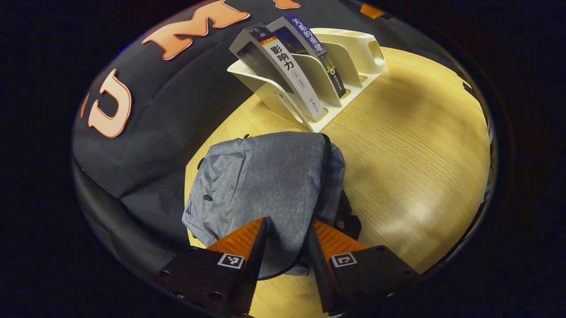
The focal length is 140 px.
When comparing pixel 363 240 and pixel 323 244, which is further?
pixel 363 240

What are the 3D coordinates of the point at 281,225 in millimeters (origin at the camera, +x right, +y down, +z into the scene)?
(-1, 79, 137)

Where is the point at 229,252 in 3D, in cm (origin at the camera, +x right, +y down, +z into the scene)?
(-3.7, 7.2, 7.3)

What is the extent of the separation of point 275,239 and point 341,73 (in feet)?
1.263

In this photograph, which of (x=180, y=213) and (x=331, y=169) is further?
(x=180, y=213)

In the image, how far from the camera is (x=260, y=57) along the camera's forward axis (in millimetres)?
179

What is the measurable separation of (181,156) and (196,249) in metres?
0.662

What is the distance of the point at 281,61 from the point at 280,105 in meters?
0.107

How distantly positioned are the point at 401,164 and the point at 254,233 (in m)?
0.220

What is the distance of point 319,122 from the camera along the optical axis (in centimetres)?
26.9

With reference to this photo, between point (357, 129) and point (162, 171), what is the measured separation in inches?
31.53

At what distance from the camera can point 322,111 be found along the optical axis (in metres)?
0.273

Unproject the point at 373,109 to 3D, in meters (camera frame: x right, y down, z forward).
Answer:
(0.182, -0.118, 0.221)

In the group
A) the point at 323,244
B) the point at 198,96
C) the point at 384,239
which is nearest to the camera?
the point at 323,244

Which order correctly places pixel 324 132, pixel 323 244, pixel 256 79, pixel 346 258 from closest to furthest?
pixel 346 258
pixel 323 244
pixel 256 79
pixel 324 132

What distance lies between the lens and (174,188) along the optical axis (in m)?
0.607

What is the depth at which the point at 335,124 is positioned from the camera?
0.827 ft

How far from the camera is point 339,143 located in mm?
230

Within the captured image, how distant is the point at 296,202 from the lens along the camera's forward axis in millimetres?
146

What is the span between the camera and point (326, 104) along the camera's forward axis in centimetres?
27.8

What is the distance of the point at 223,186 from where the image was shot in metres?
0.283

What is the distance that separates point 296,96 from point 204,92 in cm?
42.6

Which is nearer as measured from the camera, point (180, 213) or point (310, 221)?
point (310, 221)
